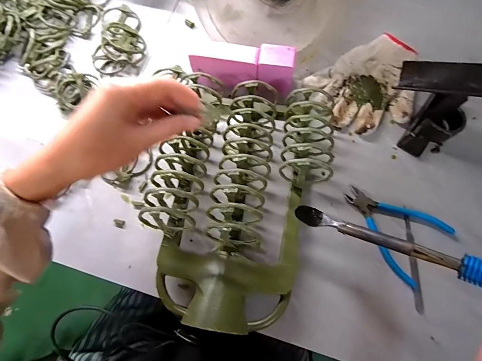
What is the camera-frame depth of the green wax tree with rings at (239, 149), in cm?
39.1
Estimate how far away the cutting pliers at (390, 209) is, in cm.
41.2
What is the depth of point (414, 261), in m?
0.399
